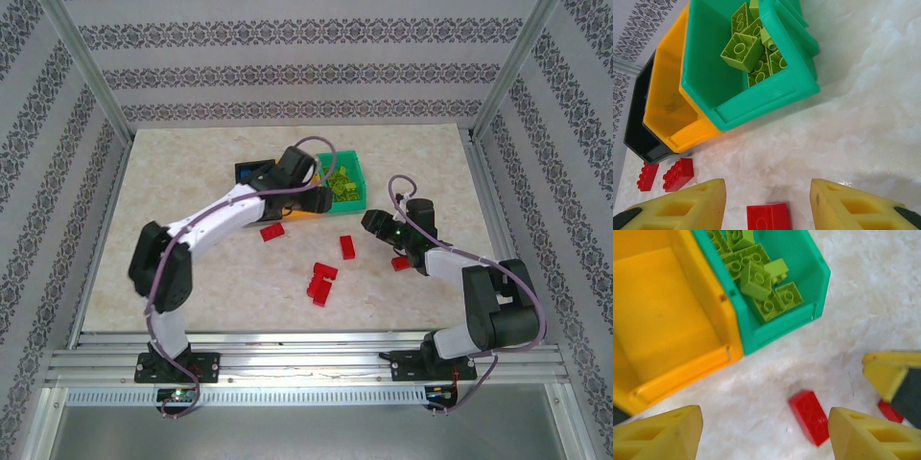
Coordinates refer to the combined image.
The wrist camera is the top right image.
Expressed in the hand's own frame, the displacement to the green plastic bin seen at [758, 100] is 0.8 cm to the left, 1.1 cm up and 9.2 cm forward.
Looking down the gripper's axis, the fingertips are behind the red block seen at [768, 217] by 3.5 cm.
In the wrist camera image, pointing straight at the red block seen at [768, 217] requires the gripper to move down.
